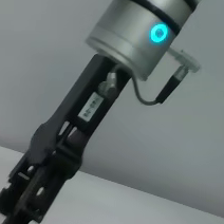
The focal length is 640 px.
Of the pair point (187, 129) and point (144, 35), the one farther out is point (187, 129).
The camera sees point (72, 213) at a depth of 652 mm.
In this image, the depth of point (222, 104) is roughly 770 mm.
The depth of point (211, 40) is 752 mm.
